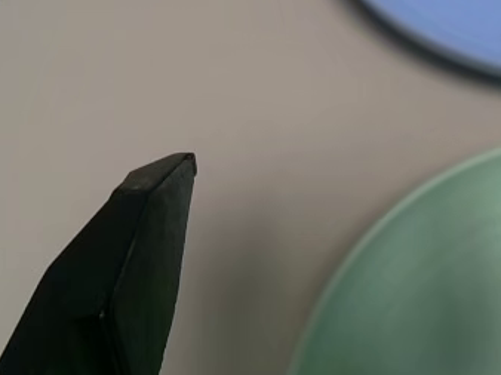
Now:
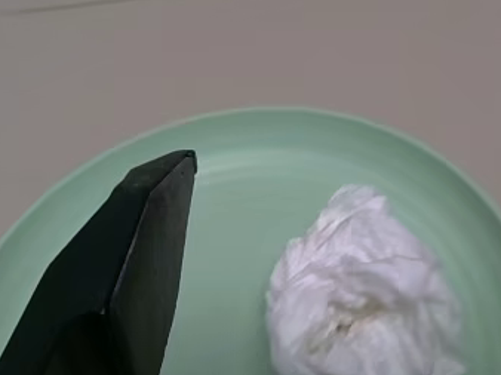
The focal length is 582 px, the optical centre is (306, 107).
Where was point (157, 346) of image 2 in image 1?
on the gripper
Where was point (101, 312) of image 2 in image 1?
on the gripper
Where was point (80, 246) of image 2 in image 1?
on the gripper
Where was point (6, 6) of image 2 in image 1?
out of view
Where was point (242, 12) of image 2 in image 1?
out of view
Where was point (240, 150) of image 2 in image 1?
out of view
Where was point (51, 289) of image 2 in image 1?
on the gripper
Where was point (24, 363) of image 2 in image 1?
on the gripper
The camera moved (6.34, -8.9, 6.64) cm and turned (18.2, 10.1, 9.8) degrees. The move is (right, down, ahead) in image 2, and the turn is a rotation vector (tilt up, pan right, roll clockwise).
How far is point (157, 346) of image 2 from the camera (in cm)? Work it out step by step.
Match in image 1: it moves with the camera, so can't triangulate
Depth by eye ≈ 9.4 cm
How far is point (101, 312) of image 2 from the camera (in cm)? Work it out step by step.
Match in image 1: it moves with the camera, so can't triangulate
Depth by eye ≈ 7.4 cm
